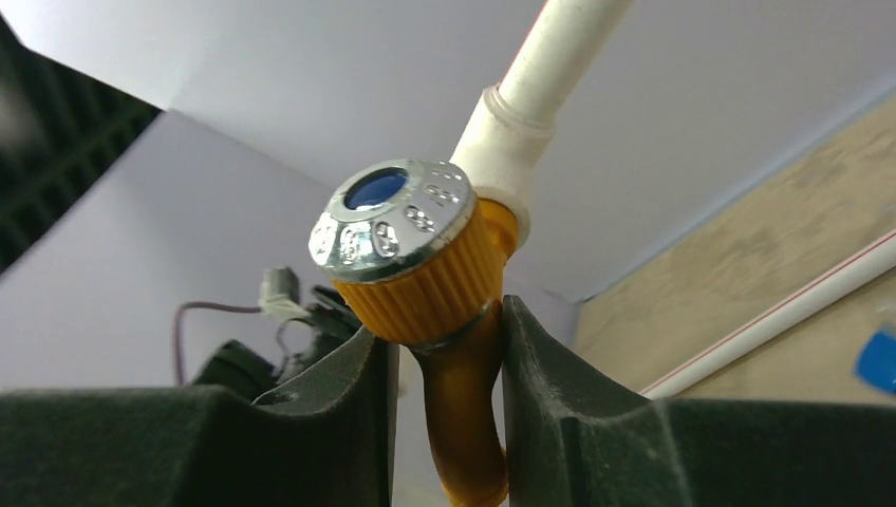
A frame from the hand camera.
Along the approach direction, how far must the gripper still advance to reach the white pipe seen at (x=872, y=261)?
Close to 16.8 centimeters.
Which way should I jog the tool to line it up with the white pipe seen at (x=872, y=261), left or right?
Going by the photo, right.
